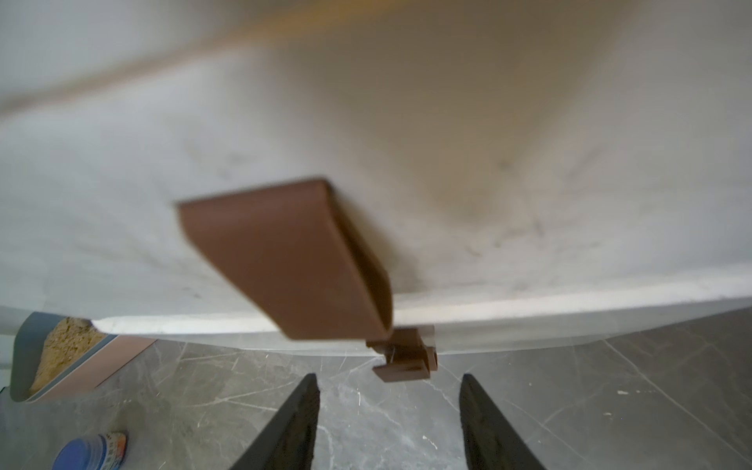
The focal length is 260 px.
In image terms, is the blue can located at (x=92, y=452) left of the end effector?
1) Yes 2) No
1

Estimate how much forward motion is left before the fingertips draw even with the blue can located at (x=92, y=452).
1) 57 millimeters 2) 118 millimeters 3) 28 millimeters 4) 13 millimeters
1

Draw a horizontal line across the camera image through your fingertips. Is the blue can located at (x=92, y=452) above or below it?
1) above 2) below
2

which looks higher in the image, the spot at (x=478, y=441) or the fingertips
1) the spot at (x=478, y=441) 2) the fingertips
2

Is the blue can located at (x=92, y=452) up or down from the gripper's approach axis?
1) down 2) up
1

